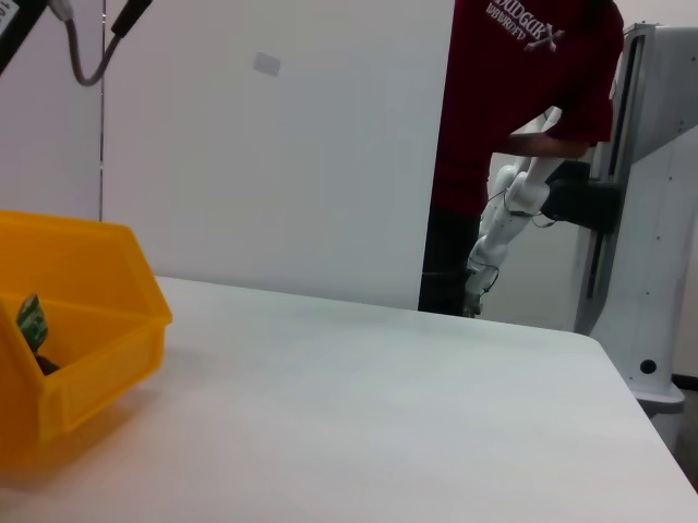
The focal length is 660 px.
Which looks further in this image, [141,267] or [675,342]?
[675,342]

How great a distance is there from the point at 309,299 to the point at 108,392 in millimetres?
398

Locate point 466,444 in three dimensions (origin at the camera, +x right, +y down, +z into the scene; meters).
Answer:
(0.085, 0.123, 0.454)

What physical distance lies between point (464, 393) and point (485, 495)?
0.149 meters

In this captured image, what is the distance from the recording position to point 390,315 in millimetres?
745

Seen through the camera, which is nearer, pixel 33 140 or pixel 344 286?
pixel 33 140

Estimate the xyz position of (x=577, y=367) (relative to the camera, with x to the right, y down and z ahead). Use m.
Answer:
(0.221, 0.097, 0.628)

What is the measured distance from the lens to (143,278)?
463 mm

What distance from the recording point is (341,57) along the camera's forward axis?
0.749 meters

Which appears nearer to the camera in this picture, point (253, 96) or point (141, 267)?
point (141, 267)

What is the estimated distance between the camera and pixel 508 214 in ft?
6.065

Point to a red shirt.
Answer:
(486, 96)

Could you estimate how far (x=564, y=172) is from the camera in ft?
6.217

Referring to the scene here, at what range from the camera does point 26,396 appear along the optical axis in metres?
0.340

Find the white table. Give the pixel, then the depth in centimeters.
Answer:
(361, 413), 48.7 centimeters

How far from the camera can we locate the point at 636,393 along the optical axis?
6.426 feet

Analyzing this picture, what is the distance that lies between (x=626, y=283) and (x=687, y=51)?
0.632 meters

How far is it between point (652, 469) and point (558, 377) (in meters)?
0.158

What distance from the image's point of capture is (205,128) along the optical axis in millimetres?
788
